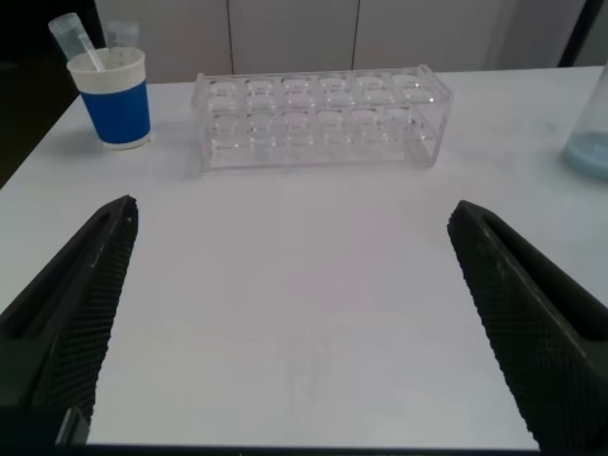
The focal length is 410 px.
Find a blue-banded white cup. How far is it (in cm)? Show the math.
Position in the image: (112, 88)
Endpoints: (104, 50), (113, 148)
Apparent span = sqrt((113 - 104)^2 + (148 - 50)^2) = 98 px
Actual span ≈ 10.5 cm
Distance = focal length * actual span / apparent span = 410 * 10.5 / 98 = 43.9 cm
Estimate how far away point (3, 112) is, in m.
2.404
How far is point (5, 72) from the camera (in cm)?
286.8
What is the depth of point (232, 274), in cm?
31.1
